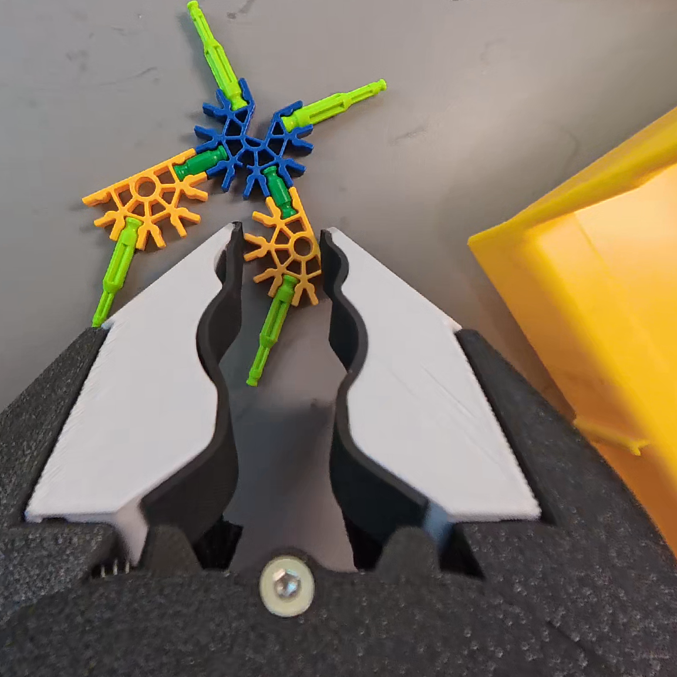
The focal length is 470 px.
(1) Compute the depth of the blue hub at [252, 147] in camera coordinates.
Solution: 139mm
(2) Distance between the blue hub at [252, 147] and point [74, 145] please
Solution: 57mm
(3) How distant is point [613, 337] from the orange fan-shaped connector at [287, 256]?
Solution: 90mm
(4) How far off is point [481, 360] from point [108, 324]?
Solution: 73mm
